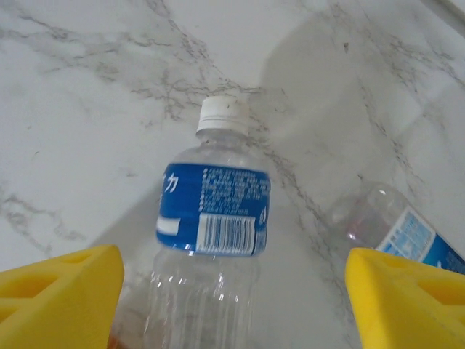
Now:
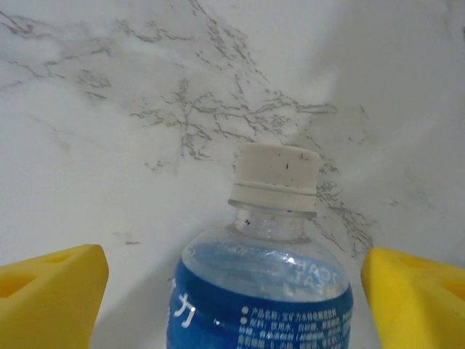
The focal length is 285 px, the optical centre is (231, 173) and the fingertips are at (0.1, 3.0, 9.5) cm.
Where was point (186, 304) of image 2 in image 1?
[172, 179]
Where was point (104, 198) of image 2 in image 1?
[113, 145]
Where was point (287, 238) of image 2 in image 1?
[230, 147]
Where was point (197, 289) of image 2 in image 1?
[179, 167]
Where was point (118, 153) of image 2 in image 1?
[123, 115]
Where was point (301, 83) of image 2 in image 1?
[242, 74]
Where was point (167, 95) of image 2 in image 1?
[155, 79]
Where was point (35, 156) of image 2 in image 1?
[67, 116]
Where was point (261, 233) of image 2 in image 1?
[215, 144]
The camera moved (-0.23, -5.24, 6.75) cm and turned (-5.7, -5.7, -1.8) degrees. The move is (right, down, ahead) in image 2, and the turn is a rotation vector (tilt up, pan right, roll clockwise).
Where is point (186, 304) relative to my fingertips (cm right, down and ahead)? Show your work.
In image 1: (172, 179)
Lens distortion: small
Corrected for the turn = (172, 179) rotated by (5.7, 5.7, 1.8) degrees = (201, 149)
Parallax in y = 149 − 304 = -155 px
Pixels from centre = 149 − 173 = -24 px
Depth = (focal length × move down − pixels from centre × move ahead) ÷ parallax = (285 × (-5.24) − (-24) × 6.75) ÷ (-155) = (-1493.4 − (-162)) ÷ (-155) = -1331.4 ÷ (-155) = 8.6 cm
Right of the camera = (x − centre x) × depth ÷ focal length = (186 − 231) × 8.6 ÷ 285 = -1.4 cm
Down from the camera = (y − centre y) × depth ÷ focal length = (304 − 173) × 8.6 ÷ 285 = 4.0 cm
From the fingertips = (right, down, depth) − fingertips = (-1.4, 4.0, 8.6) − (0.1, 3.0, 9.5) = (-1.5, 1.0, -0.9) cm
Would closing now pinch that exact spot? yes
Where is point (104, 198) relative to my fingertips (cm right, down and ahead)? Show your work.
In image 1: (113, 145)
Lens distortion: small
Corrected for the turn = (113, 145) rotated by (5.7, 5.7, 1.8) degrees = (145, 114)
Parallax in y = 114 − 198 = -84 px
Pixels from centre = 114 − 173 = -59 px
Depth = (focal length × move down − pixels from centre × move ahead) ÷ parallax = (285 × (-5.24) − (-59) × 6.75) ÷ (-84) = (-1493.4 − (-398.25)) ÷ (-84) = -1095.15 ÷ (-84) = 13.0 cm
Right of the camera = (x − centre x) × depth ÷ focal length = (104 − 231) × 13.0 ÷ 285 = -5.8 cm
Down from the camera = (y − centre y) × depth ÷ focal length = (198 − 173) × 13.0 ÷ 285 = 1.1 cm
From the fingertips = (right, down, depth) − fingertips = (-5.8, 1.1, 13.0) − (0.1, 3.0, 9.5) = (-5.9, -1.9, 3.5) cm
Would closing now pinch that exact spot? no
